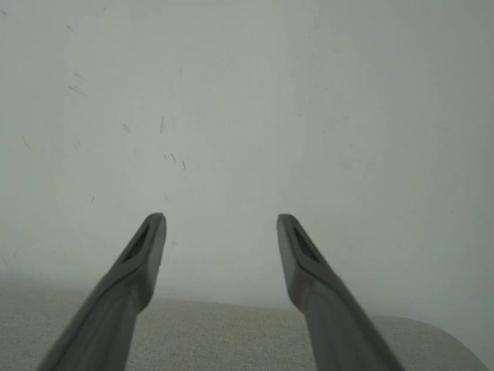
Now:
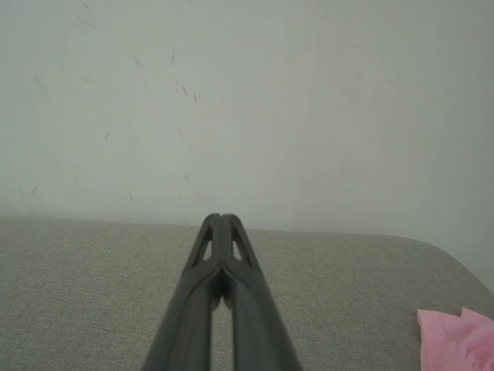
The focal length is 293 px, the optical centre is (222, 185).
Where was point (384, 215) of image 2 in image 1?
[388, 288]
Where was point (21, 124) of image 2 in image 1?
[7, 185]
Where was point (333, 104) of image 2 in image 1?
[327, 173]
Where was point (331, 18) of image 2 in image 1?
[321, 90]
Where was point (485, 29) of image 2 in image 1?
[481, 100]
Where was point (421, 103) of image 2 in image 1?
[419, 173]
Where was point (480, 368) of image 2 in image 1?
out of view
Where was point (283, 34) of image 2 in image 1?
[272, 104]
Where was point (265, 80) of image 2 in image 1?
[255, 148]
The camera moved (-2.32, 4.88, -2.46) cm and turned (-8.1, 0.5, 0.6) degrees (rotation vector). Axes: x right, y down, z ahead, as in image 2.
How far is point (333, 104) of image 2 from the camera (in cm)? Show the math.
In image 1: (327, 173)
Lens distortion: small
Corrected for the turn = (327, 173) rotated by (8.1, -0.5, -0.6) degrees = (325, 130)
Disparity in y = 130 - 104 = 26 px
Pixels from centre = 130 - 185 = -55 px
Depth = (focal length × move down - pixels from centre × move ahead) / disparity = (293 × 4.88 - (-55) × (-2.46)) / 26 = (1429.84 - 135.3) / 26 = 1294.54 / 26 = 49.8 cm
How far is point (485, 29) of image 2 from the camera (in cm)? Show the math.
In image 1: (481, 100)
Lens distortion: too large to triangulate
Depth by eye ≈ 41.8 cm
